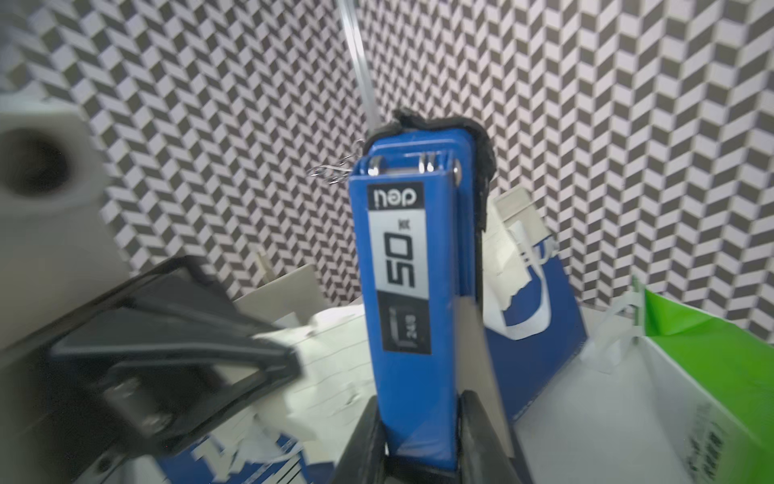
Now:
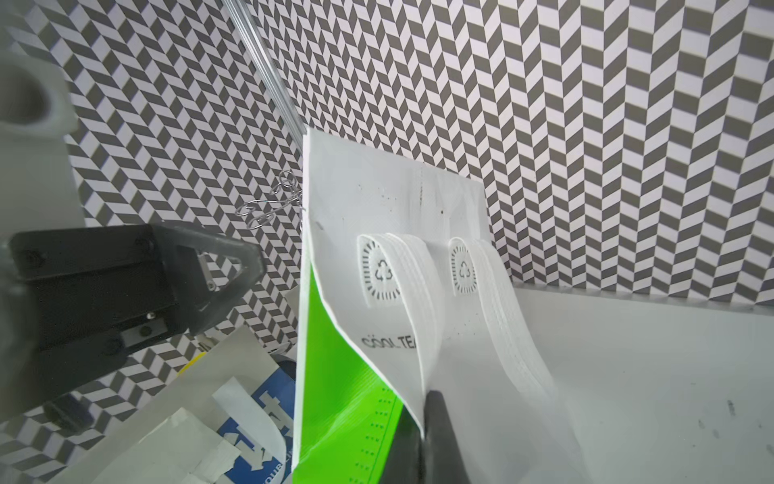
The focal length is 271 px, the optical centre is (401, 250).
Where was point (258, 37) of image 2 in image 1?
[360, 38]
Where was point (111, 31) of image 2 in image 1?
[246, 17]
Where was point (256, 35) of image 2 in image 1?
[359, 36]
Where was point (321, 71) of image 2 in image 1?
[414, 72]
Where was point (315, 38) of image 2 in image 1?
[415, 41]
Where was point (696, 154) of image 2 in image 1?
out of view
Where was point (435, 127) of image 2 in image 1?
[526, 133]
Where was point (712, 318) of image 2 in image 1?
out of view
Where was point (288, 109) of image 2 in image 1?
[372, 107]
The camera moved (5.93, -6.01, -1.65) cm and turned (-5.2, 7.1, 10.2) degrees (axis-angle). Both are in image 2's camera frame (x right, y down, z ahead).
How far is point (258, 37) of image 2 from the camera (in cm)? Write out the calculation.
In image 1: (360, 38)
Lens distortion: small, but non-square pixels can throw off triangulation
Depth ≈ 63.7 cm
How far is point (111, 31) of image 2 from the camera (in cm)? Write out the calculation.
In image 1: (246, 17)
Lens distortion: small, but non-square pixels can throw off triangulation
Depth ≈ 48.8 cm
